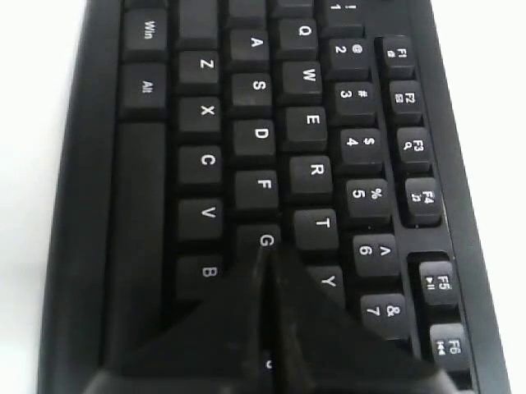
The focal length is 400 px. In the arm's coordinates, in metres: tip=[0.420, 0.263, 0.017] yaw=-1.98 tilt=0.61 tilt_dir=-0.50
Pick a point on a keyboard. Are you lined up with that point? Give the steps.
Keyboard: pixel (238, 126)
Going straight down, the gripper lands at: (265, 293)
Error right in the picture ~ -0.010 m
Error up in the picture ~ 0.057 m
Picture right, in the arm's axes = (cos(yaw), sin(yaw)) = (cos(-1.98), sin(-1.98)) = (-0.398, -0.917)
Picture up, in the arm's axes = (-sin(yaw), cos(yaw)) = (0.917, -0.398)
Move = error right * picture right + error up * picture up = -0.010 * (-0.398, -0.917) + 0.057 * (0.917, -0.398) = (0.056, -0.014) m
Target = tip + move = (0.420, 0.263) + (0.056, -0.014) = (0.476, 0.249) m
Distance to move = sqrt(0.056**2 + (-0.014)**2) = 0.058 m
Lined up (within 0.02 m)? 0.058 >= 0.02, so no
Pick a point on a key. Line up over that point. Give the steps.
Key: pixel (145, 34)
Going straight down, the gripper lands at: (265, 293)
Error right in the picture ~ -0.046 m
Error up in the picture ~ 0.093 m
Picture right, in the arm's axes = (cos(yaw), sin(yaw)) = (cos(-1.98), sin(-1.98)) = (-0.398, -0.917)
Picture up, in the arm's axes = (-sin(yaw), cos(yaw)) = (0.917, -0.398)
Move = error right * picture right + error up * picture up = -0.046 * (-0.398, -0.917) + 0.093 * (0.917, -0.398) = (0.104, 0.005) m
Target = tip + move = (0.420, 0.263) + (0.104, 0.005) = (0.524, 0.268) m
Distance to move = sqrt(0.104**2 + 0.005**2) = 0.104 m
Lined up before the move (within 0.02 m)? 0.104 >= 0.02, so no
